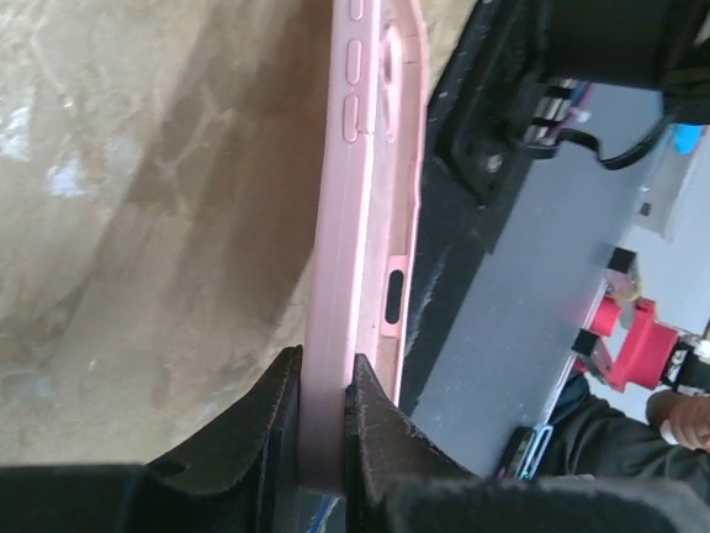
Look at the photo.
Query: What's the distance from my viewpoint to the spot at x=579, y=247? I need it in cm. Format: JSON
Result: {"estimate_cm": 51.1}
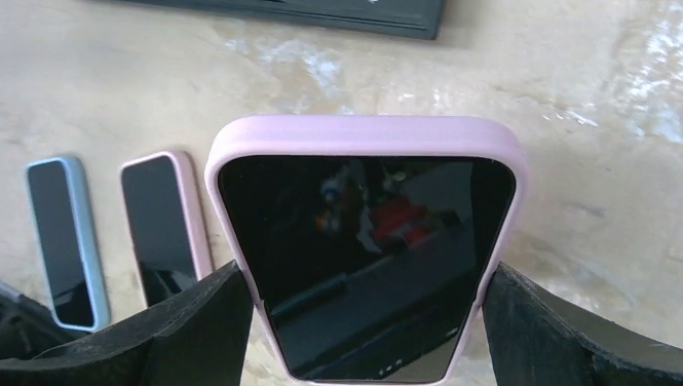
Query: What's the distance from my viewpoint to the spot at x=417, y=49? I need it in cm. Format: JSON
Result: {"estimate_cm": 21.1}
